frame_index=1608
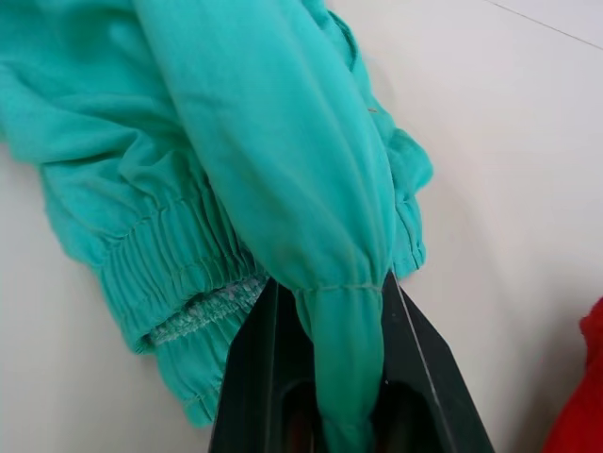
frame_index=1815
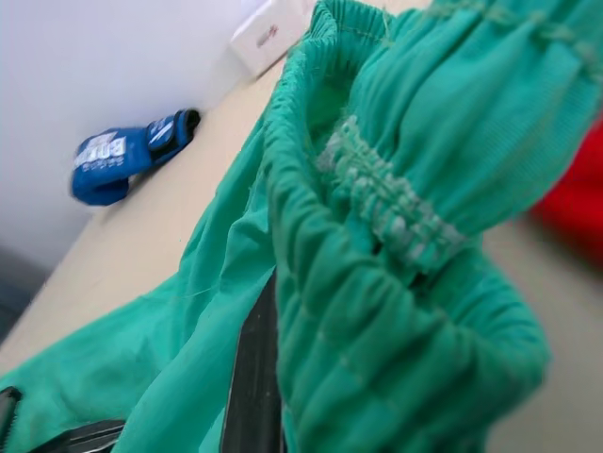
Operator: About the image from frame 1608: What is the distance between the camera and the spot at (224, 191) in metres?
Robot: 0.066
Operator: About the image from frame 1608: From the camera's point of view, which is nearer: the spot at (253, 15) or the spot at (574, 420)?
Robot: spot at (253, 15)
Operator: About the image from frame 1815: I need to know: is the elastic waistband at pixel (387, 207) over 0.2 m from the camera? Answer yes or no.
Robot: no
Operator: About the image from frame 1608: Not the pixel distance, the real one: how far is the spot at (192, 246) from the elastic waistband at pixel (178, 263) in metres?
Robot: 0.006
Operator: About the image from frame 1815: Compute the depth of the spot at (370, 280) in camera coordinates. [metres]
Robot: 0.059
